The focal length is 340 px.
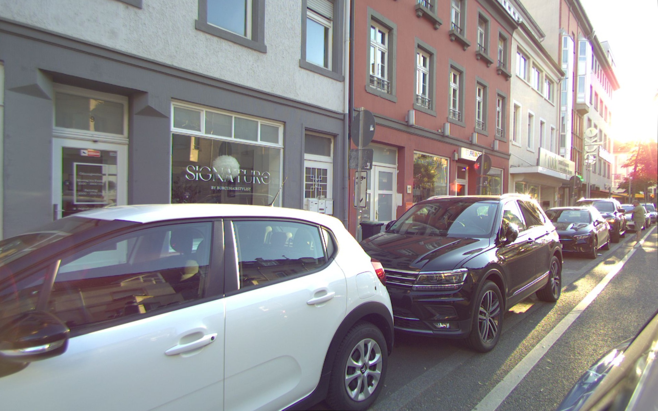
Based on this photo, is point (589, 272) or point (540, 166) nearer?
point (589, 272)

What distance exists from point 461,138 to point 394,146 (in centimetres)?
388

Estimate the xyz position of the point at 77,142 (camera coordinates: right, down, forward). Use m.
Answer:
(-3.82, -0.87, 5.27)

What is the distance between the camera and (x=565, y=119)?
25.2m

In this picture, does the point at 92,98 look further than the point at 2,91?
Yes

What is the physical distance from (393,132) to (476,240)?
6666 mm

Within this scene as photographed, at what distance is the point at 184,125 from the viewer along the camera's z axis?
19.7ft

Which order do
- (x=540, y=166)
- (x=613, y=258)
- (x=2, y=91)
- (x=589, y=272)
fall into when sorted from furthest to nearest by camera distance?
(x=540, y=166) → (x=613, y=258) → (x=589, y=272) → (x=2, y=91)

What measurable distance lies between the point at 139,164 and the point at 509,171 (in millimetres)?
16457

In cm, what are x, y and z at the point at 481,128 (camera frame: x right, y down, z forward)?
(659, -295, 1430)

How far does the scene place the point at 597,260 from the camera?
9.05 meters

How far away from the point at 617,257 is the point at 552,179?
12.8 metres

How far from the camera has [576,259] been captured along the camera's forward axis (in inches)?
364

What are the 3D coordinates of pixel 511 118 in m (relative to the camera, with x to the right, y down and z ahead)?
(9.18, -3.92, 16.74)

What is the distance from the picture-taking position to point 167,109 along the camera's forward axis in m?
5.66

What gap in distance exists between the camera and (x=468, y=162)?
48.4ft

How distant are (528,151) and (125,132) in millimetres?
19579

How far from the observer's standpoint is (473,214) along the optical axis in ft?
20.8

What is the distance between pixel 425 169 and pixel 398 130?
8381 millimetres

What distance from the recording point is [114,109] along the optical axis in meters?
5.64

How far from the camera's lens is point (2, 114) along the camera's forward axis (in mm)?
4350

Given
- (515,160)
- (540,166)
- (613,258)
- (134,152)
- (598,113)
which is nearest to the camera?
(134,152)

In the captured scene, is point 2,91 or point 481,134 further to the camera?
point 481,134
